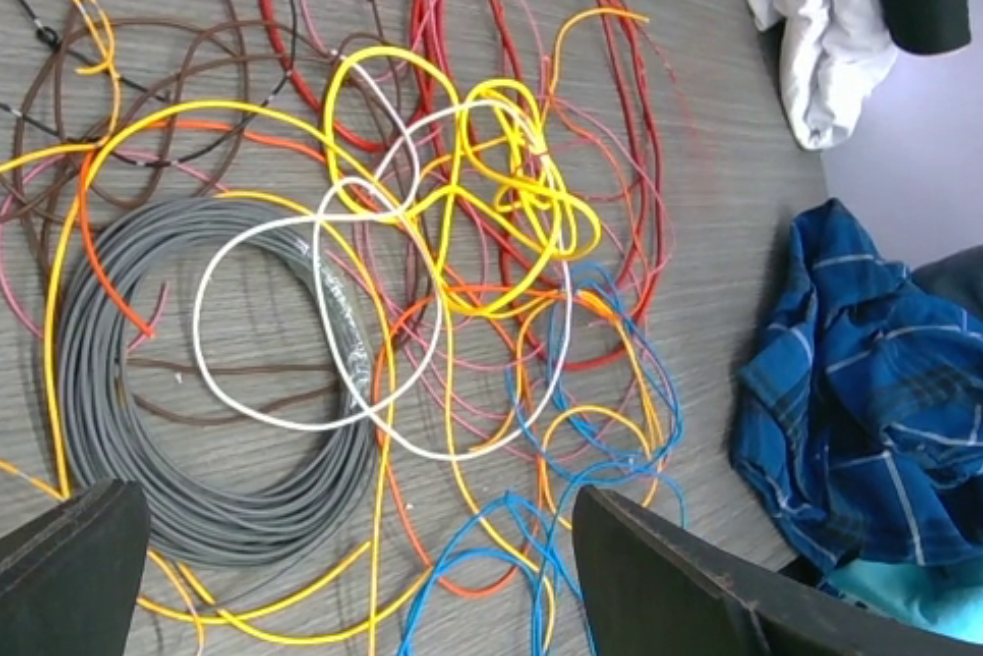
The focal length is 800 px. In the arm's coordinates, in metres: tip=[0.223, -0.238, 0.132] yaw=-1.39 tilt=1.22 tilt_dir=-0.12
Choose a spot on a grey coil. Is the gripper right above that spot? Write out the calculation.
Grey coil: pixel (208, 526)
Going straight down, the gripper lands at: (114, 543)
Gap right in the picture ≈ 0.025 m
Gap up in the picture ≈ 0.006 m
Picture right, in the arm's axes = (cos(yaw), sin(yaw)) = (cos(-1.39), sin(-1.39)) = (0.180, -0.984)
Picture up, in the arm's axes = (-sin(yaw), cos(yaw)) = (0.984, 0.180)
Move = gap right × picture right + gap up × picture up = 0.025 × (0.180, -0.984) + 0.006 × (0.984, 0.180) = (0.010, -0.024) m
Target = tip + move = (0.223, -0.238) + (0.010, -0.024) = (0.233, -0.262) m
Length of the move = √(0.010² + (-0.024)²) = 0.026 m
Lined up (within 0.02 m)? 0.026 ≥ 0.02, so no
